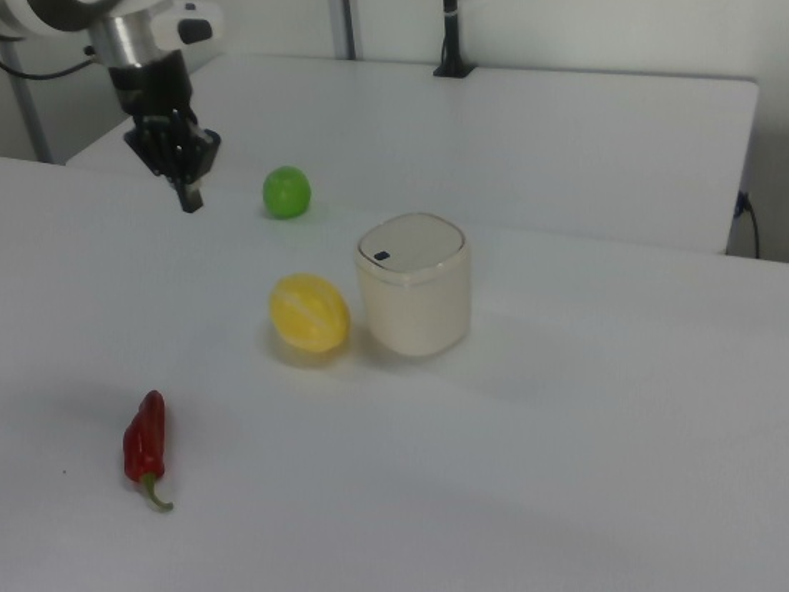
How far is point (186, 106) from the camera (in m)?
0.88
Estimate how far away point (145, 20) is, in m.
0.81
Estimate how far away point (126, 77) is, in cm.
84.3
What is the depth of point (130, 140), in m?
0.94
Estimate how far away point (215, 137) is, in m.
0.88
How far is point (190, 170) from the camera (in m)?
0.90
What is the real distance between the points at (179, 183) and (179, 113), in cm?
9.3
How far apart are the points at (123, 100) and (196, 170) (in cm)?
10.1
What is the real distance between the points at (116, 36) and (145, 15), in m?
0.03
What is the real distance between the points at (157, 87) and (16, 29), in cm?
14.8
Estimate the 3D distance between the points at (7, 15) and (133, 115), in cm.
16.8
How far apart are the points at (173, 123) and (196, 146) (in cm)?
3.4
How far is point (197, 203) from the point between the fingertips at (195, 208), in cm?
1.8
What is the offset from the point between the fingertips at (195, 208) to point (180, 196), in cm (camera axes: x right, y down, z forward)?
-1.3, -1.2, -1.6
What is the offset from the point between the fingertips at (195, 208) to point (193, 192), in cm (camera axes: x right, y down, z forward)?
0.2, -1.6, -2.5
